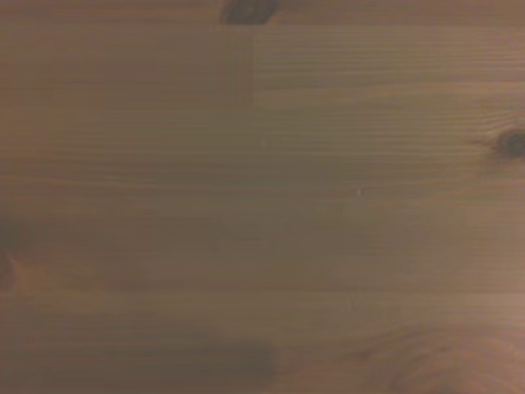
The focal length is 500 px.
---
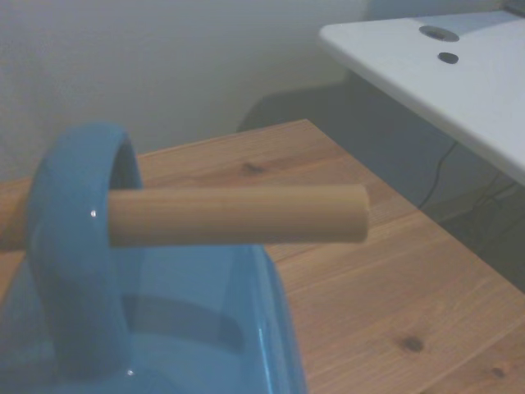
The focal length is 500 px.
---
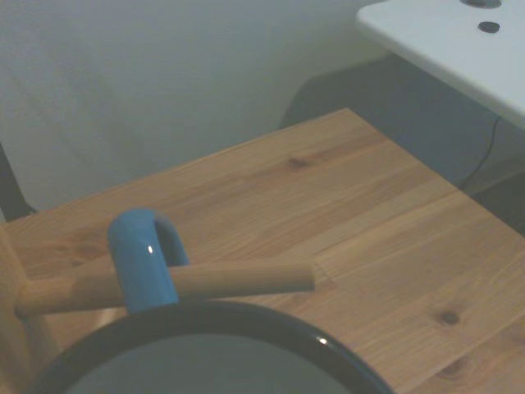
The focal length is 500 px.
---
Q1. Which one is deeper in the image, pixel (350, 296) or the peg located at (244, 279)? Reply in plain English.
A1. The more distant is pixel (350, 296).

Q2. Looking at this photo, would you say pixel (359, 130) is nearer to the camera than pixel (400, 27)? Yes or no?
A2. yes

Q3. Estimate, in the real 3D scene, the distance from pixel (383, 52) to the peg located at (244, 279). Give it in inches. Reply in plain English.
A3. 39.2 inches

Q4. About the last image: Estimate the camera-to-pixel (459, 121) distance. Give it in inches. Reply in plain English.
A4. Close to 52.2 inches.

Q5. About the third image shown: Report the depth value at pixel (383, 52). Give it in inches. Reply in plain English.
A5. Maybe 40.8 inches.

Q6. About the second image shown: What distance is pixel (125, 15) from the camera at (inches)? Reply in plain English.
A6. 28.2 inches, roughly.

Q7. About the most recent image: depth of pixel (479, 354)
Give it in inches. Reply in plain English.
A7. It's about 14.9 inches away.

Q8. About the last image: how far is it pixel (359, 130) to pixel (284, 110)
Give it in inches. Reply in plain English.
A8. They're about 16.6 inches apart.

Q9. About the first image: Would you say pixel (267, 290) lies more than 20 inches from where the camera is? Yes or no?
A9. no

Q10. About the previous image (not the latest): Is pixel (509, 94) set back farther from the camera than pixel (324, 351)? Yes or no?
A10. yes

